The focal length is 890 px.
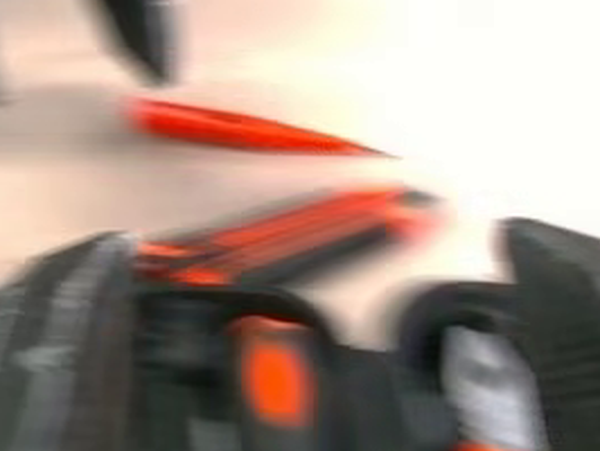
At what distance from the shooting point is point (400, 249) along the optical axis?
348mm

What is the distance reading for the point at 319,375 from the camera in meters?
0.269

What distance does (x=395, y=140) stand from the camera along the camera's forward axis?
407 mm

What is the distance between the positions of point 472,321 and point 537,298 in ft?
0.661

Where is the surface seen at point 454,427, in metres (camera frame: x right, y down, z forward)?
(0.043, 0.056, 0.258)

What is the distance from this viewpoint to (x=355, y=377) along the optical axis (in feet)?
0.878

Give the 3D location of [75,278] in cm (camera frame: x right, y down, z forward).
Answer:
(-2.0, 0.5, 7.8)

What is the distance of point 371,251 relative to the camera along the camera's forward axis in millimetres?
346

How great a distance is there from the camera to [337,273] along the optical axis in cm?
33.4

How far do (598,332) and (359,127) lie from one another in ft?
1.113

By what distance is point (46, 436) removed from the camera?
65 mm

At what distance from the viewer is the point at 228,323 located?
286 mm

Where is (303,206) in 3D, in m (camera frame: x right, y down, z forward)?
(0.001, -0.008, 0.360)

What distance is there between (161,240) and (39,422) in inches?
10.82

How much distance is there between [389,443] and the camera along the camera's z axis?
0.250 meters
